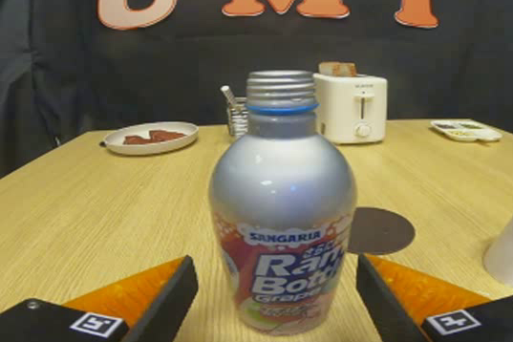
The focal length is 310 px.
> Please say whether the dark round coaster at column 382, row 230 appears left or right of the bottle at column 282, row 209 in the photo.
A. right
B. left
A.
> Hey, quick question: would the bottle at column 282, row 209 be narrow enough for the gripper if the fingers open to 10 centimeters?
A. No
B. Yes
B.
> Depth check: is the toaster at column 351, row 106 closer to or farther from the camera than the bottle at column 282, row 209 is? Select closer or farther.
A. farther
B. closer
A.
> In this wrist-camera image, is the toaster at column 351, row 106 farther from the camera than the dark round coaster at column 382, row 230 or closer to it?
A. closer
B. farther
B.
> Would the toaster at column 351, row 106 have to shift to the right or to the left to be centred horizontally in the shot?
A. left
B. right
A.
